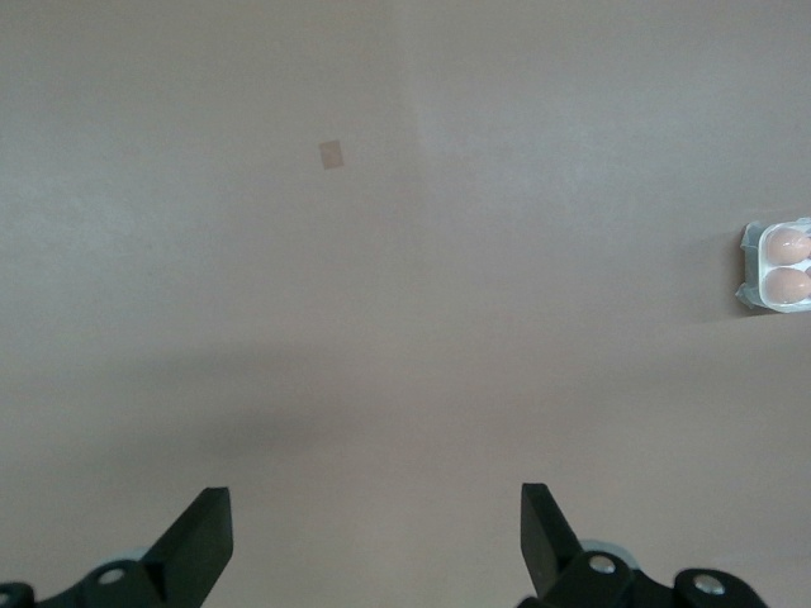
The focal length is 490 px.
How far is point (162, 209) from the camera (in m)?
0.557
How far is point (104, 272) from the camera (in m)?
0.565
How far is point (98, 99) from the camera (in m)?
0.539
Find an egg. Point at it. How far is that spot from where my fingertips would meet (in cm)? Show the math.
Where the fingertips would meet: pixel (378, 495), depth ≈ 16.4 cm
Egg: pixel (787, 243), depth ≈ 54.6 cm
Forward = object depth − fingertip depth = 54.6 − 16.4 = 38.2 cm
Right of the fingertips ≈ 43.5 cm
Down from the fingertips ≈ -13.6 cm
Straight-line distance = √(forward² + right² + down²) = √(38.2² + 43.5² + (-13.6)²) = 59.5 cm
